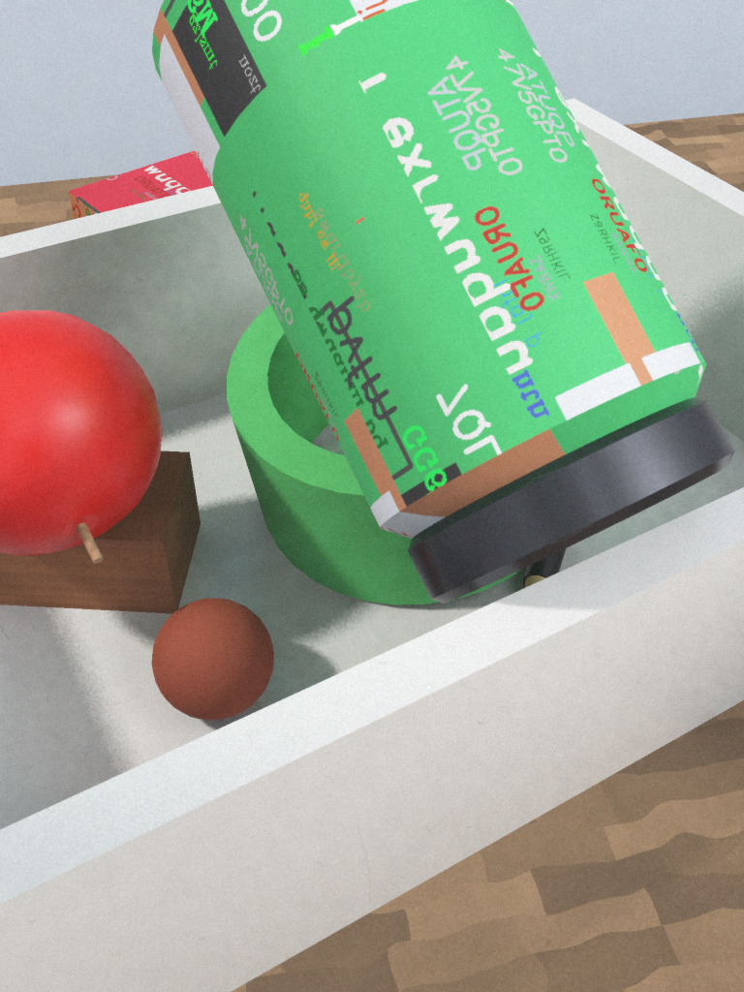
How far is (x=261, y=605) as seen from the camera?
11.25 inches

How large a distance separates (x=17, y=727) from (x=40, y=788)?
20 mm

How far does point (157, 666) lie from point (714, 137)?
434mm

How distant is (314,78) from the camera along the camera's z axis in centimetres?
18.4

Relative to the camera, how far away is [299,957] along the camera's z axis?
217 millimetres

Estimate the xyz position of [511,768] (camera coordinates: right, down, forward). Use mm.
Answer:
(30, 59, 216)

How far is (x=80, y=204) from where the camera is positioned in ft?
1.367

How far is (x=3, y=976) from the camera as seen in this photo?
0.532 feet

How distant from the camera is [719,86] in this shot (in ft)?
2.595

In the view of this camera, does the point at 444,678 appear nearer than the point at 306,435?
Yes

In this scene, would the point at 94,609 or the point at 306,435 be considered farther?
the point at 306,435

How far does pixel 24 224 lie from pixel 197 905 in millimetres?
359

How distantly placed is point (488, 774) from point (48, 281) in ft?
0.633

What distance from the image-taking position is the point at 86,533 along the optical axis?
0.235 m

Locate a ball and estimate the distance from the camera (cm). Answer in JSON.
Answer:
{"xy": [212, 659], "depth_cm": 23.8}

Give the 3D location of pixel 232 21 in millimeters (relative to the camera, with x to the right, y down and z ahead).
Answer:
(-26, -90, 190)

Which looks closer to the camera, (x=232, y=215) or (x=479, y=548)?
(x=479, y=548)

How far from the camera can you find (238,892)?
186mm
